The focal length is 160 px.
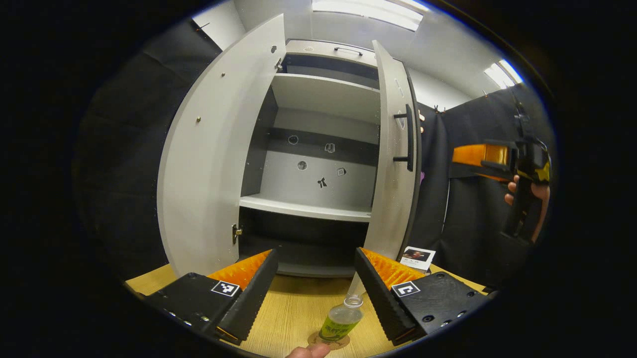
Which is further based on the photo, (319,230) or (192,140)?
(319,230)

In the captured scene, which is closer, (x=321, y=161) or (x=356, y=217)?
(x=356, y=217)

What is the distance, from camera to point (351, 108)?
0.596 m

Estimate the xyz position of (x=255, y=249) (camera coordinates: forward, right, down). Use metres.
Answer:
(0.471, -0.216, 0.267)

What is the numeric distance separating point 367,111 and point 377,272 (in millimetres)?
668

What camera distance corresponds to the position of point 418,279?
0.069m

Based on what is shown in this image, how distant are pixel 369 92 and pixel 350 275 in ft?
2.271

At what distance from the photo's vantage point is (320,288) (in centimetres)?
47.0

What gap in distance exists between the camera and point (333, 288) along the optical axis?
1.576 ft

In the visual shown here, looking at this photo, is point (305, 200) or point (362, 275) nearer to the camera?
point (362, 275)

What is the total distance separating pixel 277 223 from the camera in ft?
2.120

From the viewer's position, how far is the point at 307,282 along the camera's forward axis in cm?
50.2

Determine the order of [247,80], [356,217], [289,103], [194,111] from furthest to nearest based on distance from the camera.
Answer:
[289,103] → [356,217] → [247,80] → [194,111]

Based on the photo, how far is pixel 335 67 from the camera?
0.497 meters

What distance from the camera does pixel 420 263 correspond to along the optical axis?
474mm

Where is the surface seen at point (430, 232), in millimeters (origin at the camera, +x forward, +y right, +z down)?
(988, 904, 472)

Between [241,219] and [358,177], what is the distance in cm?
51.3

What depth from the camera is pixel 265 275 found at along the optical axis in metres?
0.102

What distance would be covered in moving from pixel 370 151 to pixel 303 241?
549mm

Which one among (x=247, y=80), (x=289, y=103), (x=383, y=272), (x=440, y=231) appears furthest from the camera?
(x=440, y=231)

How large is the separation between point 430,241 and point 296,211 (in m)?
1.254

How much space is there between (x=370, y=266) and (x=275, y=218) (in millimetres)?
591

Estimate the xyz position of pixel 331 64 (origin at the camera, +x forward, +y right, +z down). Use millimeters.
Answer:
(480, 53, -544)
